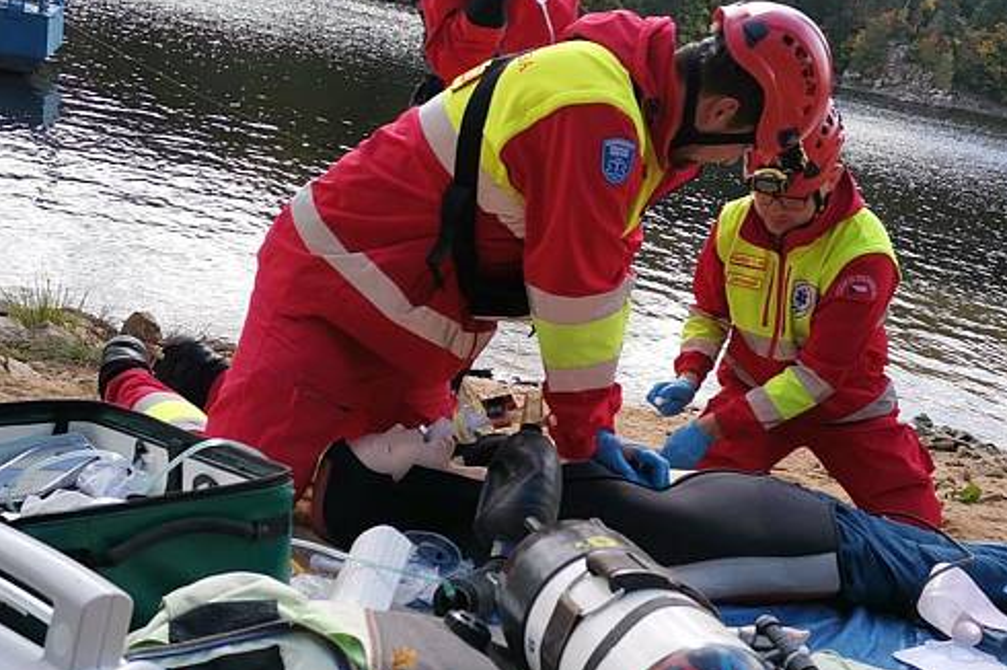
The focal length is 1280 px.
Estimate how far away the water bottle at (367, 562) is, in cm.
359.8
